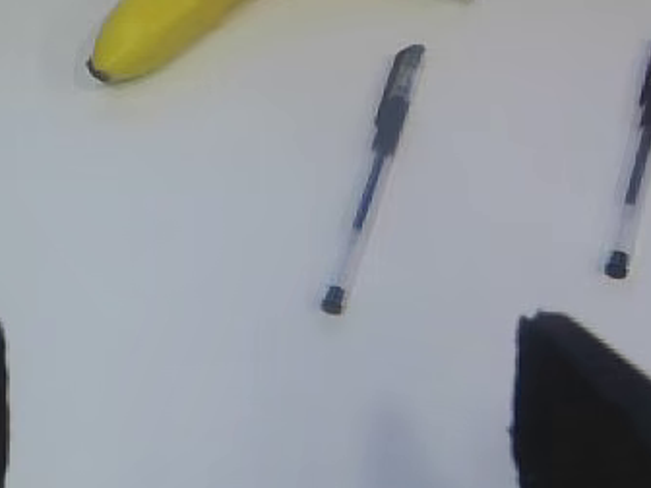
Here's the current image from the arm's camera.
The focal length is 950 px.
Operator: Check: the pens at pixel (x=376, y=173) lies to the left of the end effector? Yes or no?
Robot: no
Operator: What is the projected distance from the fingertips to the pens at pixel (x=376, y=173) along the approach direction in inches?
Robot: around 11.2 inches
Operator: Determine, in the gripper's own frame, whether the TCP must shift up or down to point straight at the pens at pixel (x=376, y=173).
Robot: down
